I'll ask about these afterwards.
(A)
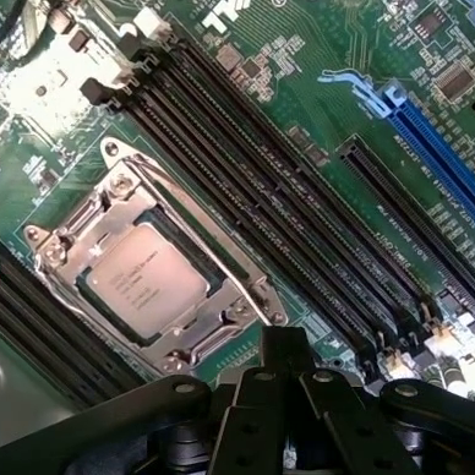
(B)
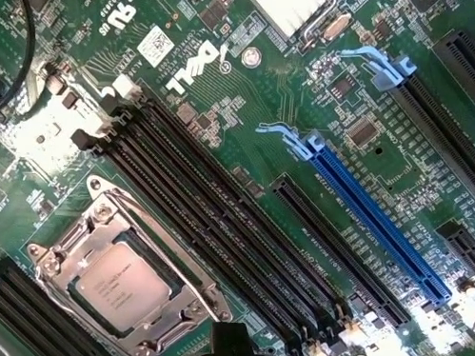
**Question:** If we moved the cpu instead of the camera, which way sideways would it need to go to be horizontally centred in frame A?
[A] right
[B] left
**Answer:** [A] right

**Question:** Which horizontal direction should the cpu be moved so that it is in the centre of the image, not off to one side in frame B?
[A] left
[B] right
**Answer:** [B] right

